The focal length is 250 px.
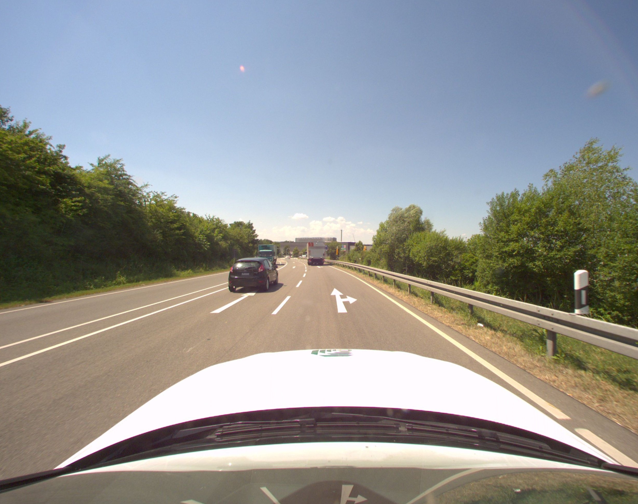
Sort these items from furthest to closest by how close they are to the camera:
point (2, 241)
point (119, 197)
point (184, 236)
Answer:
point (184, 236)
point (119, 197)
point (2, 241)

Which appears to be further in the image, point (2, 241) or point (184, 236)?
point (184, 236)

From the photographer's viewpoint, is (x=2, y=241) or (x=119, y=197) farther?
(x=119, y=197)

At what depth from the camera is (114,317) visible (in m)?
6.62

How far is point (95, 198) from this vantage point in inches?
638

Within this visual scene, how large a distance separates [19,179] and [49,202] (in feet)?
4.94

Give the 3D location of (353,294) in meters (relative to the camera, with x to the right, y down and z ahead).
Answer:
(1.38, 1.65, 9.70)

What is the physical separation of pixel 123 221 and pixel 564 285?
2829cm

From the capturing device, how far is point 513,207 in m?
16.2

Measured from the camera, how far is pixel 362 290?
35.0ft

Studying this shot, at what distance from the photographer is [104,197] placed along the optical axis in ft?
54.7

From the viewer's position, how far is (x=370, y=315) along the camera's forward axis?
6361 mm

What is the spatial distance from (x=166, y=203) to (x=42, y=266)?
51.9 ft

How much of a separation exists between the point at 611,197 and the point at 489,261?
6472 millimetres

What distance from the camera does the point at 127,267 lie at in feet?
57.1

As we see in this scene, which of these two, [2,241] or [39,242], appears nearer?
[2,241]

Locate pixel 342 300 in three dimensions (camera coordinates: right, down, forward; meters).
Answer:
(0.85, 1.64, 8.52)

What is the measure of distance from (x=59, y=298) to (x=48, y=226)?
6197 millimetres

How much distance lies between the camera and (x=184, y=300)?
29.8 ft

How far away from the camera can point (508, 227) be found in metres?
15.4

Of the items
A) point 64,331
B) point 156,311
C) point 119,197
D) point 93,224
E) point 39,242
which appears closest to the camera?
point 64,331

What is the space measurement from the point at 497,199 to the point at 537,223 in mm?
2869

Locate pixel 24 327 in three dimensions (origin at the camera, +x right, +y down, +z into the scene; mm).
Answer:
(-6730, 1707, 6015)
